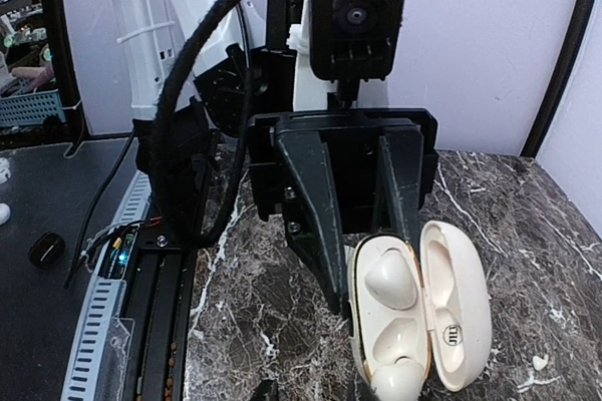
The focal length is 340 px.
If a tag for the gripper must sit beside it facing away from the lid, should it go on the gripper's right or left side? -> left
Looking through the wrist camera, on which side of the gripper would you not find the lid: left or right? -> left
